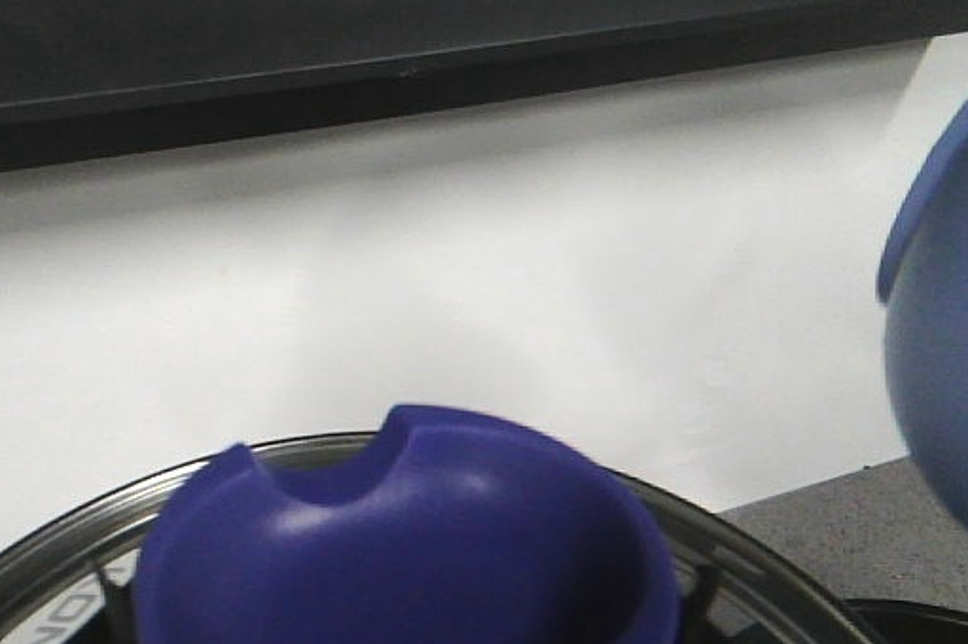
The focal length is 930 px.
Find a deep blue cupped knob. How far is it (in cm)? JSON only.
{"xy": [404, 620], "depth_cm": 10.3}
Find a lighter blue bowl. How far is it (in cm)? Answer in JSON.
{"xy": [957, 328], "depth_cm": 22.0}
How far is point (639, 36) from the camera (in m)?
0.333
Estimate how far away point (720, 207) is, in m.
0.471
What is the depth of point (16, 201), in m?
0.345
